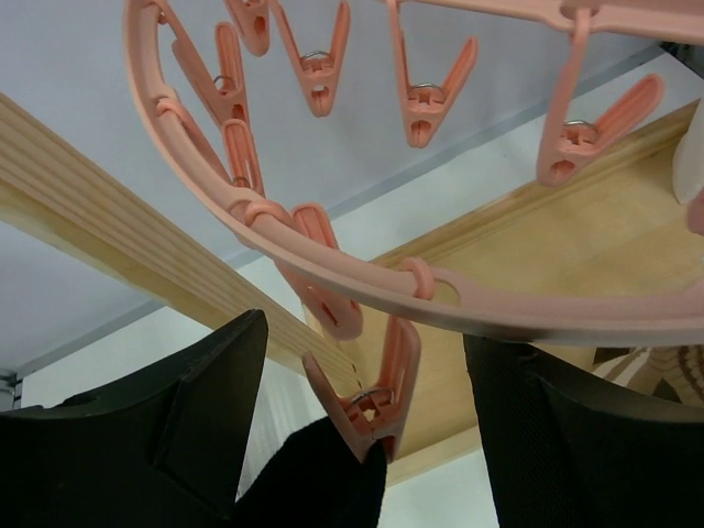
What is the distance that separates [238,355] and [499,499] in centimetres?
7.7

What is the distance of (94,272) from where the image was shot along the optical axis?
0.614 m

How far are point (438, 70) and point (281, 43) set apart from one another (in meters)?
0.199

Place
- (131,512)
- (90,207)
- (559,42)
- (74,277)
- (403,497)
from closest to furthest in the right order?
(131,512) → (90,207) → (403,497) → (559,42) → (74,277)

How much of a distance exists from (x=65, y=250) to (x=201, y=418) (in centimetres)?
12.6

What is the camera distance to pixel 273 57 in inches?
17.59

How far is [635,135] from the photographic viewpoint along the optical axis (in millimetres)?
485

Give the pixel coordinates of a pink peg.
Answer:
(374, 402)

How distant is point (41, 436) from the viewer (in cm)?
4.9

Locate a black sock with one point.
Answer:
(320, 484)

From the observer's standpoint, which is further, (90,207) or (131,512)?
(90,207)

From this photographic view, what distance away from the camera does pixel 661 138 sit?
48.5 cm

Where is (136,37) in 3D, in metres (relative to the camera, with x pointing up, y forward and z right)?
(0.074, 0.138, -0.072)

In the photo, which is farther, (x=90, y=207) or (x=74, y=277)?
(x=74, y=277)

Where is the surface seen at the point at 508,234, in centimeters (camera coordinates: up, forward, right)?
(3.7, 53.3, 18.8)

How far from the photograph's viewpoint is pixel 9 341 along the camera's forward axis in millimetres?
674

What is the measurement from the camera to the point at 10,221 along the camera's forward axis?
15.8 cm

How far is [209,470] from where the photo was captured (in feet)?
0.323

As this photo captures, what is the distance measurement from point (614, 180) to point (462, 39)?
250mm
